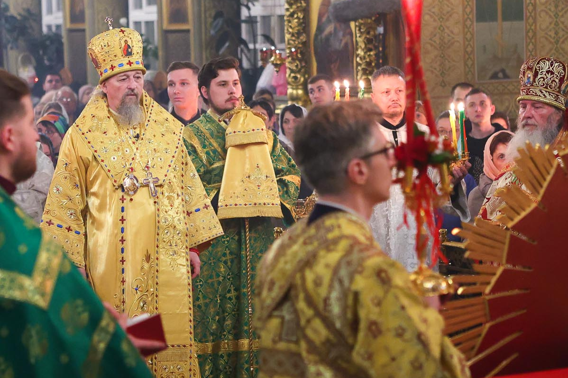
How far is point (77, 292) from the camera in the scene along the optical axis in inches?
107

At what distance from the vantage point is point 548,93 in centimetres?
545

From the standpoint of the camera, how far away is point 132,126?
16.6 ft

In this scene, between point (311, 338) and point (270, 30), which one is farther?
point (270, 30)

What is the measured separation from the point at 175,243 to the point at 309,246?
2.57 meters

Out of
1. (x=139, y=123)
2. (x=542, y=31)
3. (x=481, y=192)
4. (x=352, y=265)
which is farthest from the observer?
(x=542, y=31)

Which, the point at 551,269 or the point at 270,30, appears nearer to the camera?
the point at 551,269

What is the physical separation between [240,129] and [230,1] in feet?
29.6

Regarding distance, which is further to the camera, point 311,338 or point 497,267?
point 497,267

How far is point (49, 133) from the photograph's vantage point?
9.16 metres

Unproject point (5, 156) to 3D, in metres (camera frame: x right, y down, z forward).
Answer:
(-0.68, -0.08, 2.78)

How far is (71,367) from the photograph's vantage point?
270 centimetres

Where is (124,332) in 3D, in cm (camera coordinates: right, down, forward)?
(-39, 35, 275)

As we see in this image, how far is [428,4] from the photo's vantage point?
9.97 meters

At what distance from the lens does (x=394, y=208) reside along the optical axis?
5.34 metres

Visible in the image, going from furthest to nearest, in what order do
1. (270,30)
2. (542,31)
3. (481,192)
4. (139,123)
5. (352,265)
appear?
1. (270,30)
2. (542,31)
3. (481,192)
4. (139,123)
5. (352,265)

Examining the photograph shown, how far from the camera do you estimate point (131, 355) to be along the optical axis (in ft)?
9.02

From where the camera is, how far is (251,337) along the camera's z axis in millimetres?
5783

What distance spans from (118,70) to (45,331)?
2.54 metres

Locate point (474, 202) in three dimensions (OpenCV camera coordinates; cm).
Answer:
(102, 7, 616)

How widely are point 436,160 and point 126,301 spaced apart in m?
2.70

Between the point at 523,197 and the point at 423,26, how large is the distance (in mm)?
6975

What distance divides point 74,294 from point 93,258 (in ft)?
7.56
